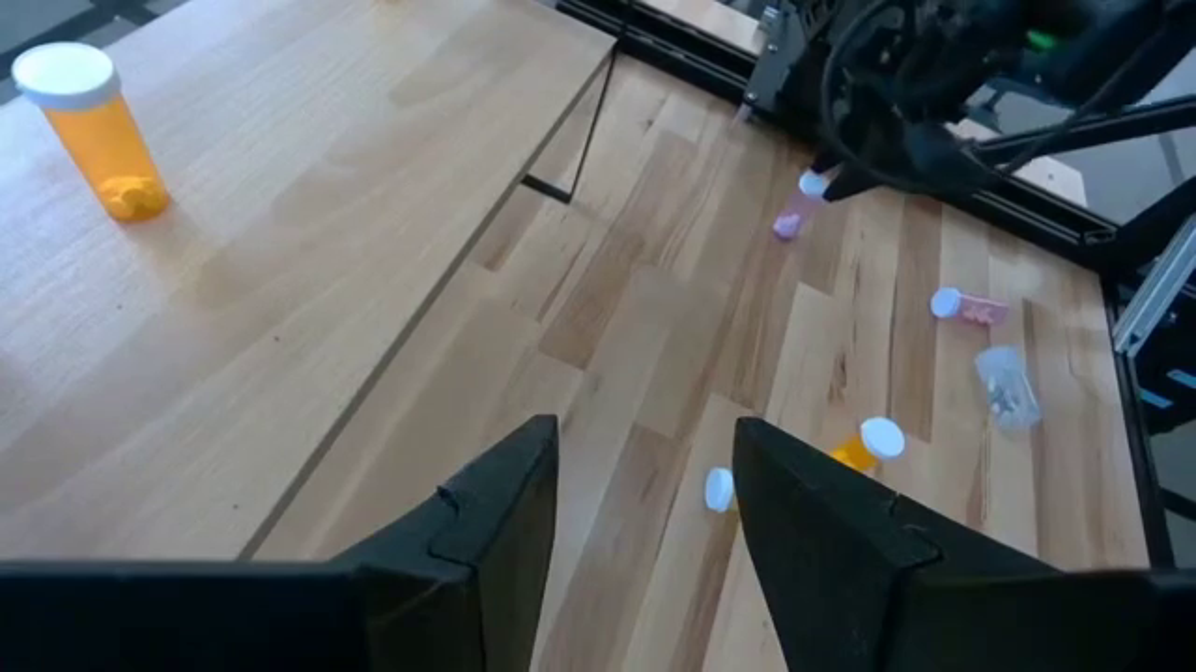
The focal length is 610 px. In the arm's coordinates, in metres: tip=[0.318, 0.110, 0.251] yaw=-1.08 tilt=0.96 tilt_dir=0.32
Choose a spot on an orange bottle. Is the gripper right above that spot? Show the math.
Orange bottle: at (103, 131)
Going straight down, the gripper lands at: (508, 647)
Offset right in the picture ≈ -0.170 m
Offset up in the picture ≈ 0.129 m
Picture right, in the arm's axes = (cos(yaw), sin(yaw)) = (cos(-1.08), sin(-1.08)) = (0.471, -0.882)
Picture up, in the arm's axes = (-sin(yaw), cos(yaw)) = (0.882, 0.471)
Move = offset right × picture right + offset up × picture up = -0.170 × (0.471, -0.882) + 0.129 × (0.882, 0.471) = (0.034, 0.211) m
Goal = tip + move = (0.318, 0.110) + (0.034, 0.211) = (0.352, 0.321) m
Length of the move = √(0.034² + 0.211²) = 0.214 m
Lined up (within 0.02 m)? 0.214 ≥ 0.02, so no
